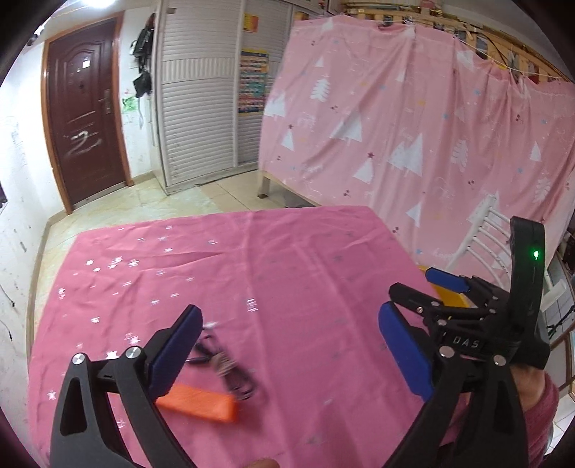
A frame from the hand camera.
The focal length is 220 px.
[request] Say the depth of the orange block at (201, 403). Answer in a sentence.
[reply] It's about 5.0 in away.
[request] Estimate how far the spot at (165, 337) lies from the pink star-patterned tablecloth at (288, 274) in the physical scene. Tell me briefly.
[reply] Roughly 8.1 in in a straight line.
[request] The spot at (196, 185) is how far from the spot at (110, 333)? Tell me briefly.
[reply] Around 81.3 in, point to point.
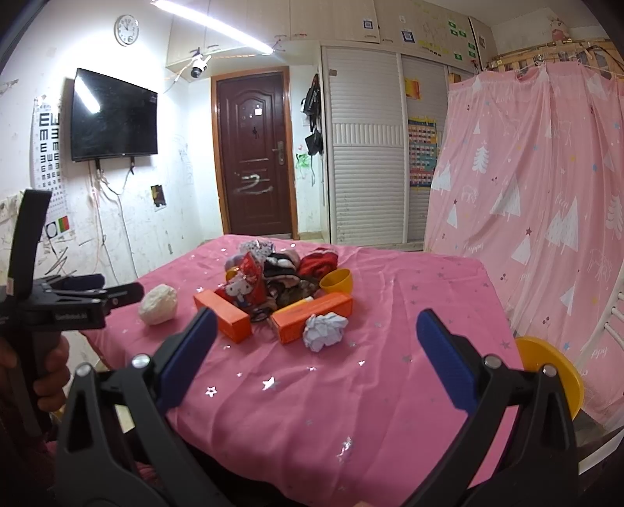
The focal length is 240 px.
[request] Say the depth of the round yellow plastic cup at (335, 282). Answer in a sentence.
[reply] It's about 12.4 in away.
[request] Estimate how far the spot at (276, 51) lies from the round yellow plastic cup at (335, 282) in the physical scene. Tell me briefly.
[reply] Roughly 85.8 in in a straight line.
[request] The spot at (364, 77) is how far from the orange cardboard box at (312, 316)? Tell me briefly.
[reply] Around 88.8 in, point to point.
